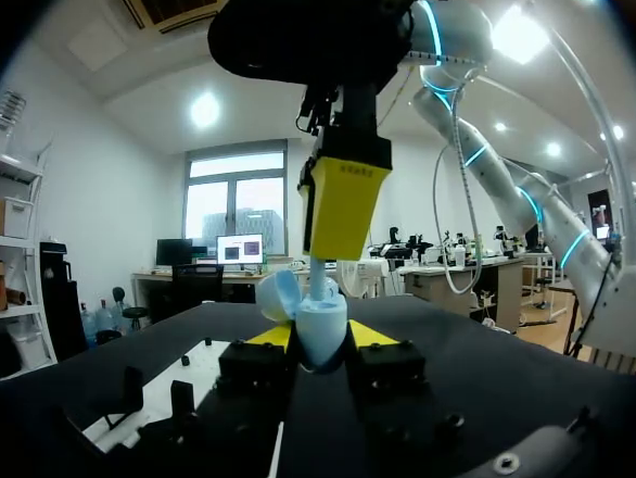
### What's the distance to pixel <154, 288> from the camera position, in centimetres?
Around 216.2 centimetres

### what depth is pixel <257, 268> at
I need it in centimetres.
Around 233.7 centimetres

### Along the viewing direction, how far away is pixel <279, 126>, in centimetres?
Around 251.8 centimetres

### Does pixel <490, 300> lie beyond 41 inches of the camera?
Yep

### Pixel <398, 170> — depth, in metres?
Around 2.805 metres

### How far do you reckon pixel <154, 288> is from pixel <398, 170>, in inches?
Around 135.0 inches

